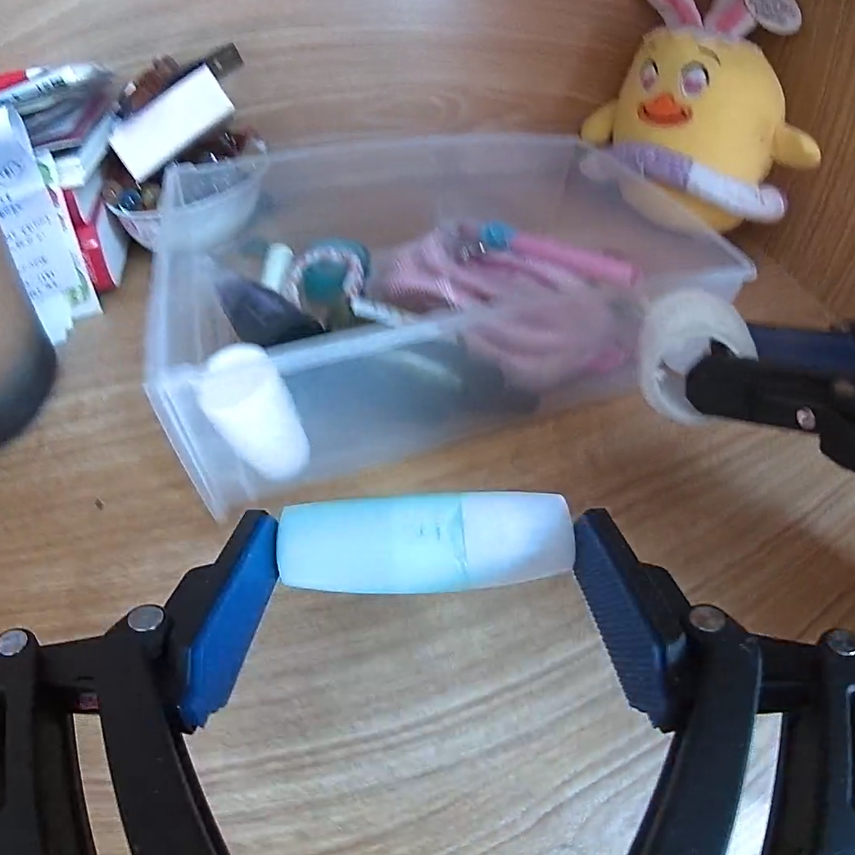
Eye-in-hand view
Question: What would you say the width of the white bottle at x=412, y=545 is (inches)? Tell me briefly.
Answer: Around 0.9 inches, I'd say.

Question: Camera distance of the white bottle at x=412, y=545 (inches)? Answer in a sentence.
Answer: I'd say 4.3 inches.

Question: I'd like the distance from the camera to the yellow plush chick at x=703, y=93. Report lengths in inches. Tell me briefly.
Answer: Estimated at 10.8 inches.

